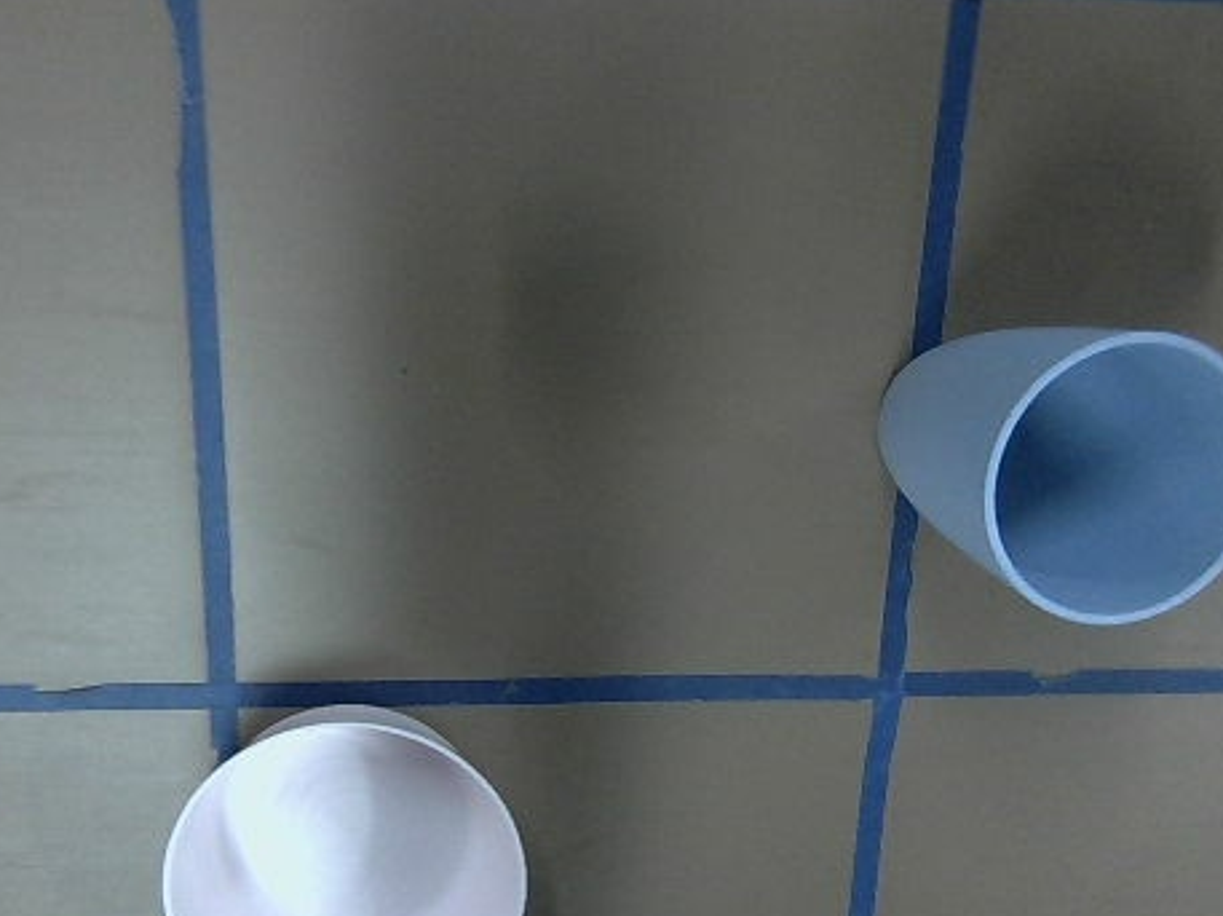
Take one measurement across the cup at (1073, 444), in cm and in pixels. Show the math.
True size ~ 7.8 cm
Opposite edges: (1073, 328), (1073, 620)
Apparent size = 620 - 328 = 292 px
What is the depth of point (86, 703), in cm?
43.6
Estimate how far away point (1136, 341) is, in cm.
31.6
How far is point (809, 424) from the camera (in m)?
0.427
